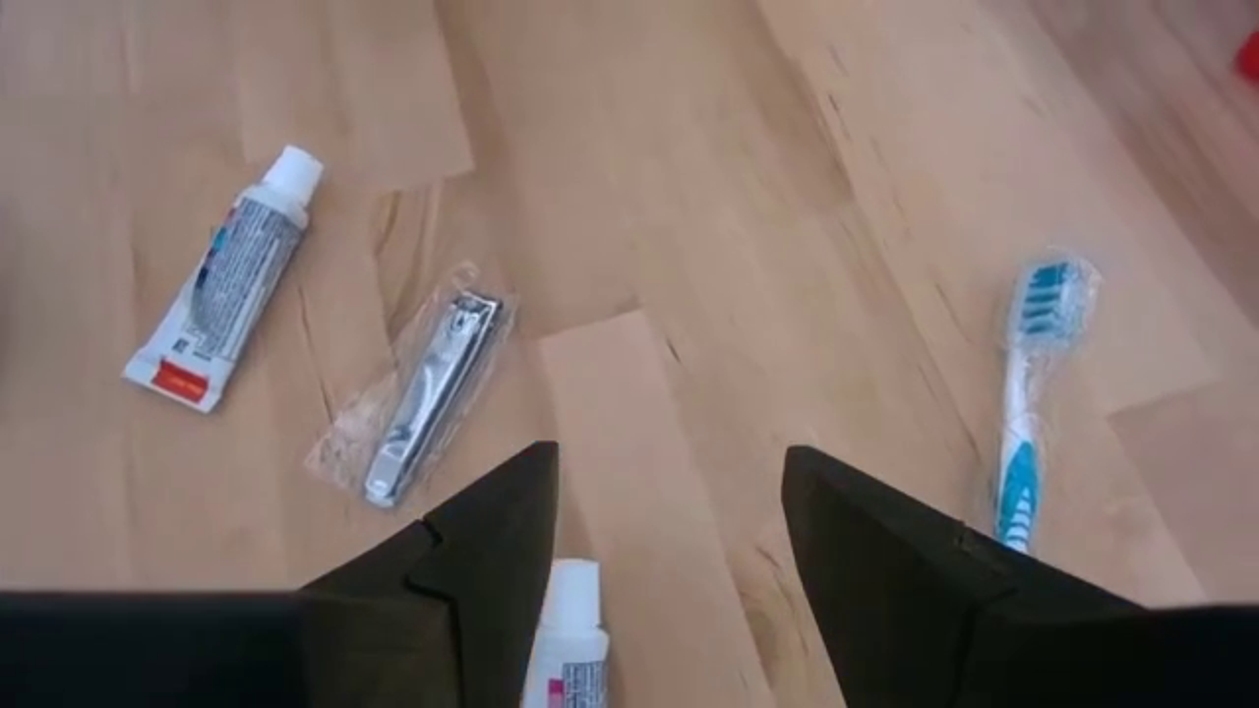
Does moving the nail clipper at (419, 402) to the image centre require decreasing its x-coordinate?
no
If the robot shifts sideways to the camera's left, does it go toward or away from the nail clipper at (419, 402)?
toward
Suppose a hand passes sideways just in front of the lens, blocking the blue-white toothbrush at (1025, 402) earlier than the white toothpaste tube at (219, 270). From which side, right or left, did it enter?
right
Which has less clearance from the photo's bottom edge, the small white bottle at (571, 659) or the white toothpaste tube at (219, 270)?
the small white bottle
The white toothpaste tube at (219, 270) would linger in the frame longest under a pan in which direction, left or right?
left
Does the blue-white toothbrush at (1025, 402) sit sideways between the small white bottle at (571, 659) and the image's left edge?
no
